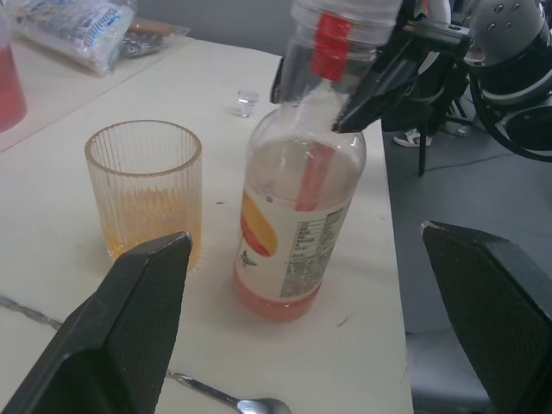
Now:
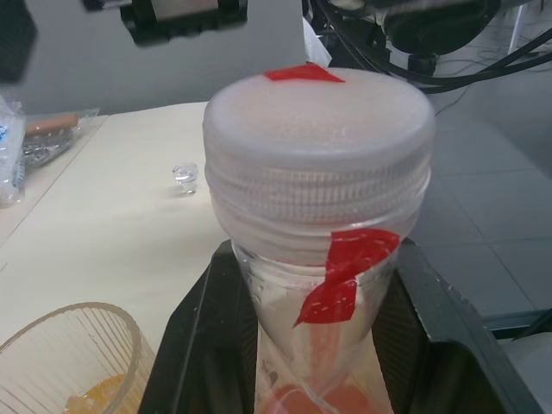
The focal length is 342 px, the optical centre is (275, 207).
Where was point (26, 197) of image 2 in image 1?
[114, 76]
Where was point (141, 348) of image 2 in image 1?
[201, 153]
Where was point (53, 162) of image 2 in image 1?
[141, 58]
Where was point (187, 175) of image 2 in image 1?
[248, 100]
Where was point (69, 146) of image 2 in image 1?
[157, 50]
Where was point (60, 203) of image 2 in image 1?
[140, 88]
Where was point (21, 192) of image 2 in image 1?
[111, 70]
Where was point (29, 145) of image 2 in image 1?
[128, 37]
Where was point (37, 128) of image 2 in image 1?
[137, 26]
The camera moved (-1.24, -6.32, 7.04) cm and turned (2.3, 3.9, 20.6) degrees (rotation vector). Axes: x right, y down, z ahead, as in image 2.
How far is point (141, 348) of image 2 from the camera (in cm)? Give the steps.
Same point in image 1: (201, 153)
Lens distortion: small
Corrected for the turn = (201, 153) rotated by (-2.3, -3.9, -20.6) degrees = (165, 200)
Disparity in y = 200 - 348 = -148 px
Pixels from centre = 200 - 207 = -7 px
Depth = (focal length * move down - pixels from centre * move ahead) / disparity = (342 * (-6.32) - (-7) * 7.04) / (-148) = (-2161.44 - (-49.28)) / (-148) = -2112.16 / (-148) = 14.3 cm
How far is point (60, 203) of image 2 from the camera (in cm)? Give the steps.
Same point in image 1: (140, 88)
Lens distortion: small
Corrected for the turn = (140, 88) rotated by (-2.3, -3.9, -20.6) degrees = (82, 159)
Disparity in y = 159 - 203 = -44 px
Pixels from centre = 159 - 207 = -48 px
Depth = (focal length * move down - pixels from centre * move ahead) / disparity = (342 * (-6.32) - (-48) * 7.04) / (-44) = (-2161.44 - (-337.92)) / (-44) = -1823.52 / (-44) = 41.4 cm
